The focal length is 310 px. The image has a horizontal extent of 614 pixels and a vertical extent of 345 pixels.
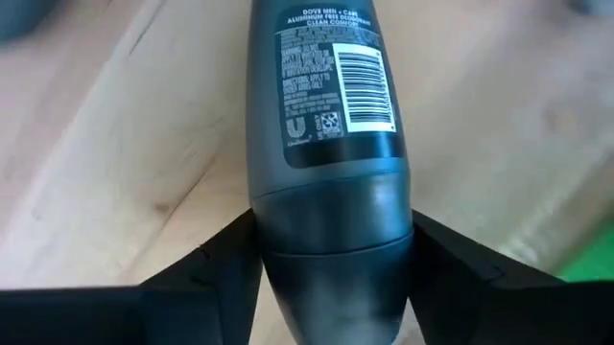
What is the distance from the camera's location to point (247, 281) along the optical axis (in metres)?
0.08

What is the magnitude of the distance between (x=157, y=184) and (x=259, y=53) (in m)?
0.06

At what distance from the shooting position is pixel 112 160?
0.11 meters

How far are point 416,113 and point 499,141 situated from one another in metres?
0.04

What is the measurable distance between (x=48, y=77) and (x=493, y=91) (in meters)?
0.16

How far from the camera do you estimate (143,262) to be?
0.401 feet

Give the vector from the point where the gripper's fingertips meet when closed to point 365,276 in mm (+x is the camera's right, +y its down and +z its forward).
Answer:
(4, 6, -34)

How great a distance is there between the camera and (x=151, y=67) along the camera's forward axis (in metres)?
0.10

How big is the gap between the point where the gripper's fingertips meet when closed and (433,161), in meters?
0.05

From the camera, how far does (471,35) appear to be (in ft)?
0.37

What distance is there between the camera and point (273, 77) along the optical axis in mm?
78

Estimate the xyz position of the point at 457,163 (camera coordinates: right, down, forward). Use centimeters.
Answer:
(6.1, -0.4, 12.5)

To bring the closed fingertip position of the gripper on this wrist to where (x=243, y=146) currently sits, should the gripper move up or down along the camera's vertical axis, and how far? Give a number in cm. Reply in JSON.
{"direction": "up", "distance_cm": 2.8}

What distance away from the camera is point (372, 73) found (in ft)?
0.26

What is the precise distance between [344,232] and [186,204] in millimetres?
70

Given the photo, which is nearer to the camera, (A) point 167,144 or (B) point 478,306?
(B) point 478,306

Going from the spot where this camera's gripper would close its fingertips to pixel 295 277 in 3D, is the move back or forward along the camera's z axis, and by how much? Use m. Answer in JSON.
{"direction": "back", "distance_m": 0.031}

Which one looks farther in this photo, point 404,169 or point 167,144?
point 167,144

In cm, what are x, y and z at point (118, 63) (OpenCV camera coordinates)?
(-6.2, -3.6, 10.2)

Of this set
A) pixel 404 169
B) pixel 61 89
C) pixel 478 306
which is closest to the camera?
pixel 478 306

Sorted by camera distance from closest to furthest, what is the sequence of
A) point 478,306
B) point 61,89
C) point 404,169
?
point 478,306
point 404,169
point 61,89

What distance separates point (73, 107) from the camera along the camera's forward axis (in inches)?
4.10

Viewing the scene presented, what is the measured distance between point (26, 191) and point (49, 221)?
0.043 feet

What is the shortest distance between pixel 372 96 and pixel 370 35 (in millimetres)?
18

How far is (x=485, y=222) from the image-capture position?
13.4cm

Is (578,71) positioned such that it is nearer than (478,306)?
No

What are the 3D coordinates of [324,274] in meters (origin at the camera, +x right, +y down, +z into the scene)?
(0.004, 0.025, 0.075)
